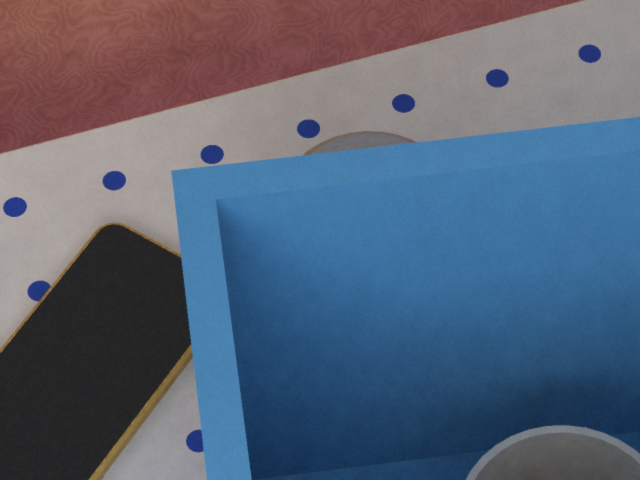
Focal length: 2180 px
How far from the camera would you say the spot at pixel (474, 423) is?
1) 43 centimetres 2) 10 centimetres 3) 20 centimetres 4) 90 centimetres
4)

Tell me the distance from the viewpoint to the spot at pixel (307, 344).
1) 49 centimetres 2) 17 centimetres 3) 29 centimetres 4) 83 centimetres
4)

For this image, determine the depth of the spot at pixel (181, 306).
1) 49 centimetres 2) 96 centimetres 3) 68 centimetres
2)

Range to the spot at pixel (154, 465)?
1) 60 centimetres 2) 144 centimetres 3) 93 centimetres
3)

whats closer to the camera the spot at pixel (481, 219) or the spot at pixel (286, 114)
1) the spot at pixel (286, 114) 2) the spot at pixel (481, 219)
2)

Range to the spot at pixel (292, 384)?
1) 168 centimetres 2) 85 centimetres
2)

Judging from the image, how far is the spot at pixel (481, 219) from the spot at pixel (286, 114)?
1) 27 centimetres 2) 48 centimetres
1)

